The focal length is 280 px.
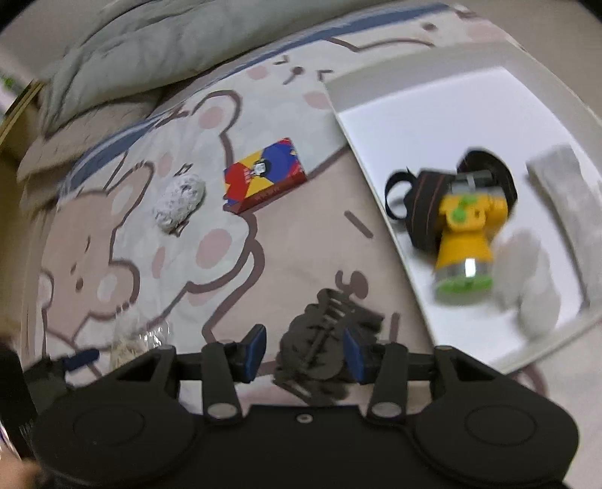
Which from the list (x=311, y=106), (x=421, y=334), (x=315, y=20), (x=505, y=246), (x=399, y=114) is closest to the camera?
(x=505, y=246)

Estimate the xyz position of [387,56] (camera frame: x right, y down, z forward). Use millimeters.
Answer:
(117, -299, 317)

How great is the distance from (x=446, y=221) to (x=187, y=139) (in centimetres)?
39.2

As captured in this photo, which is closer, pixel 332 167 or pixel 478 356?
pixel 478 356

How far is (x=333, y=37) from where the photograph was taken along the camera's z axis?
35.1 centimetres

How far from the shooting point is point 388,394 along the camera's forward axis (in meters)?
0.06

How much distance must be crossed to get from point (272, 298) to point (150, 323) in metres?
0.17

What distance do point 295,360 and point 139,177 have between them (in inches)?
16.17

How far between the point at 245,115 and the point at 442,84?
271 mm

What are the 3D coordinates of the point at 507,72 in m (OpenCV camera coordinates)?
(0.274, -0.259, 0.242)

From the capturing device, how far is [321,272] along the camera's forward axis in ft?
0.80

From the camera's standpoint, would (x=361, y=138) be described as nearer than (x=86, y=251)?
Yes

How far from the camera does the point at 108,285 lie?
0.34m

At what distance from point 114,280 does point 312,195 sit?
1.028ft

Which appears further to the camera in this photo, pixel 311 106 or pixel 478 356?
pixel 311 106

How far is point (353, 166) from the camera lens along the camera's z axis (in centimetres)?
27.5

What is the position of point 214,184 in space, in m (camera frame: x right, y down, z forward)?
(-0.118, -0.097, 0.335)

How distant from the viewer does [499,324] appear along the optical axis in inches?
6.95

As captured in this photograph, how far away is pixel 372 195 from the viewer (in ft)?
0.84

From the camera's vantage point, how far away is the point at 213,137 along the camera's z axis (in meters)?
0.37

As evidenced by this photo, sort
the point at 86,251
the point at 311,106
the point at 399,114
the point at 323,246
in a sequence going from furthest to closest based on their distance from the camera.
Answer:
1. the point at 86,251
2. the point at 311,106
3. the point at 399,114
4. the point at 323,246

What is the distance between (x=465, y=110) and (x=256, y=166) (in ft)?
0.82

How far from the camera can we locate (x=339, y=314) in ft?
0.70
